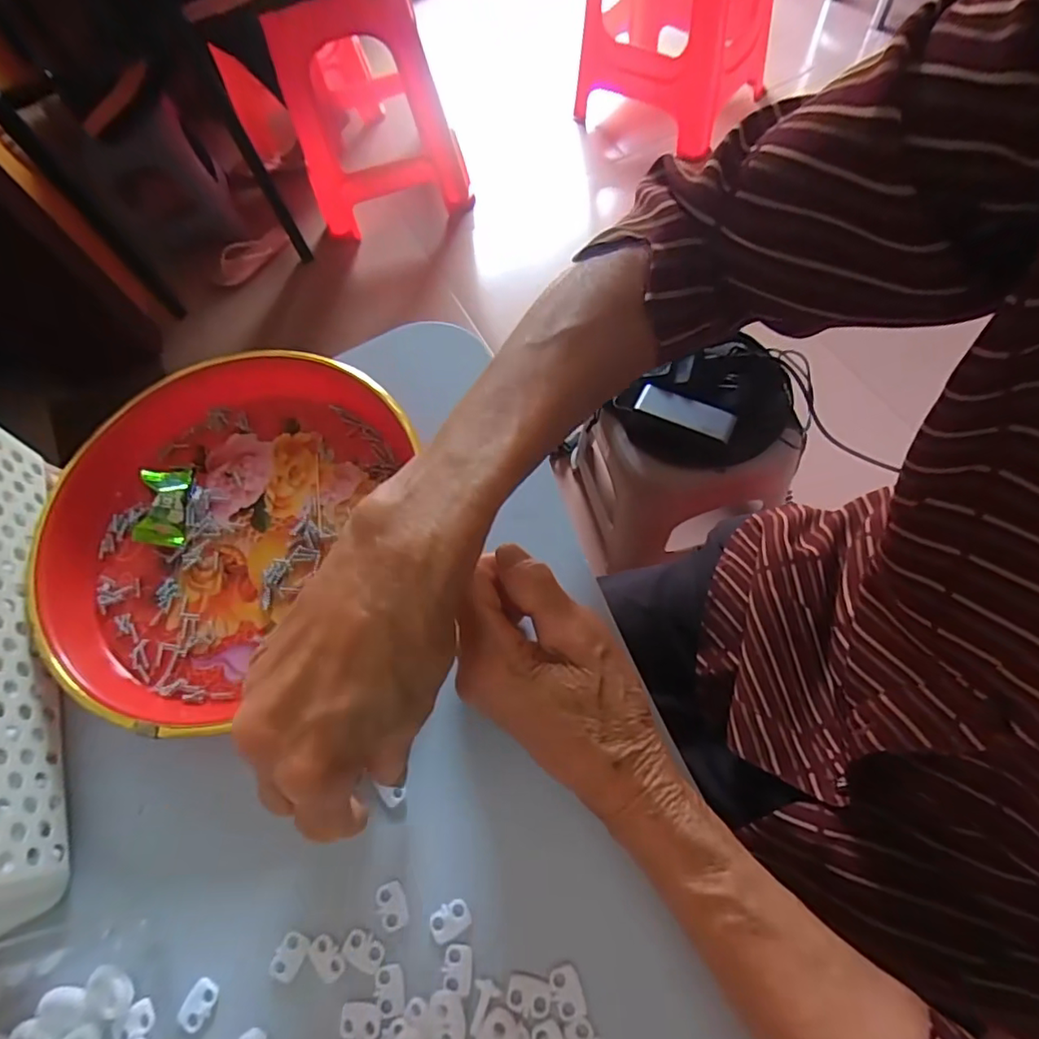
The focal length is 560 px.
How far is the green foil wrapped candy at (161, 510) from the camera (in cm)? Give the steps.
Edges: (162, 470), (162, 547)
Real size ≈ 4.6 cm
Apparent size = 547 − 470 = 77 px
Distance = focal length × real size ÷ apparent size = 560 × 4.6 ÷ 77 = 33.5 cm
